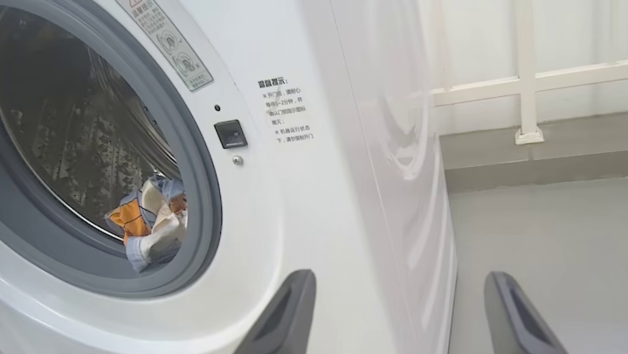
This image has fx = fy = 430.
Report the depth value at point (333, 52). -> Somewhere near 12.9 inches.
Find the depth of point (408, 13). -> I'd estimate 23.2 inches.
How far off is point (408, 13) from point (445, 51)? -> It comes to 26.1 inches.
